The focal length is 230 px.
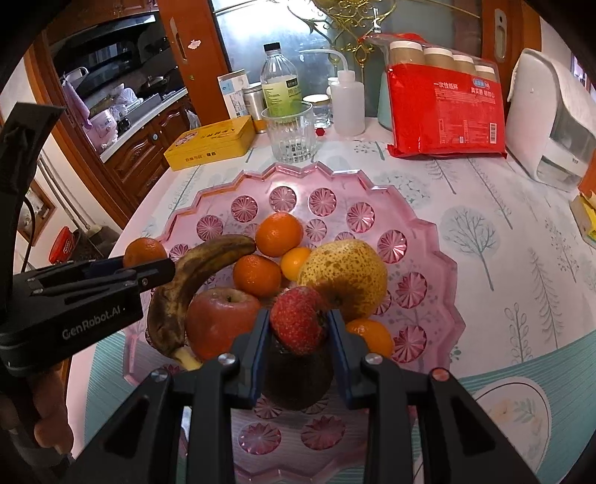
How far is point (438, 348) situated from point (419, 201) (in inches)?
8.51

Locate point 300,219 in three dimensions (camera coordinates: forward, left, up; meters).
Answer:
(0.239, -0.001, 0.039)

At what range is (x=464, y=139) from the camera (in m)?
0.274

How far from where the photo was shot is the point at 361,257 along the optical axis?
152 mm

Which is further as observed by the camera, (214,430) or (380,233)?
(380,233)

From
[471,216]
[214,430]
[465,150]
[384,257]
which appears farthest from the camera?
[465,150]

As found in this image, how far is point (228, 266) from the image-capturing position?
20.9 centimetres

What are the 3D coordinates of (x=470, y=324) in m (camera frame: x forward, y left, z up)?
(0.173, -0.171, -0.068)

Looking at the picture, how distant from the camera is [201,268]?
7.62 inches

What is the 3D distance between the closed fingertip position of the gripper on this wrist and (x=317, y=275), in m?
0.038

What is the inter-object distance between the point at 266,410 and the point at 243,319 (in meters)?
0.073

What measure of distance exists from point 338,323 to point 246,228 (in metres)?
0.173

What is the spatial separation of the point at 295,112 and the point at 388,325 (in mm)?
405

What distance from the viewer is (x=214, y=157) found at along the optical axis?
0.395 m

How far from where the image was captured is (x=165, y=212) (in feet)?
1.119

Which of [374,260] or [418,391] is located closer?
[418,391]

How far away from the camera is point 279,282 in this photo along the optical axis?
0.209 m

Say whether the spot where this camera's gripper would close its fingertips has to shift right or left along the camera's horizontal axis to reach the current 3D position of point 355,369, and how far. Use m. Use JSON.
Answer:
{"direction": "right", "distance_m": 0.019}

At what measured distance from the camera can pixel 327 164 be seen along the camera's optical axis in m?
0.339

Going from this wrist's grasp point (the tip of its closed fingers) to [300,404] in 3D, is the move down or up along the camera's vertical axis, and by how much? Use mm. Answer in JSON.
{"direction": "down", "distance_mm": 57}

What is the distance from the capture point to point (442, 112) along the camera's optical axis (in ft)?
0.821

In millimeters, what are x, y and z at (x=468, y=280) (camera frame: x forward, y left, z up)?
(198, -185, -27)

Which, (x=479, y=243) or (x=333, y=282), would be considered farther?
(x=479, y=243)

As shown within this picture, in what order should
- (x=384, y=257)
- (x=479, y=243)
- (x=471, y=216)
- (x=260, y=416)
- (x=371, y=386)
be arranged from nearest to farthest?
(x=371, y=386) → (x=260, y=416) → (x=384, y=257) → (x=479, y=243) → (x=471, y=216)

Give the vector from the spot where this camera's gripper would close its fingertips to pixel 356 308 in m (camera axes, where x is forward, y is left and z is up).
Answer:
(0.021, -0.038, 0.001)

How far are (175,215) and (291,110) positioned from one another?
30.5 centimetres

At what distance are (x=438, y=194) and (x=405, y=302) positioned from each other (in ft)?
0.665
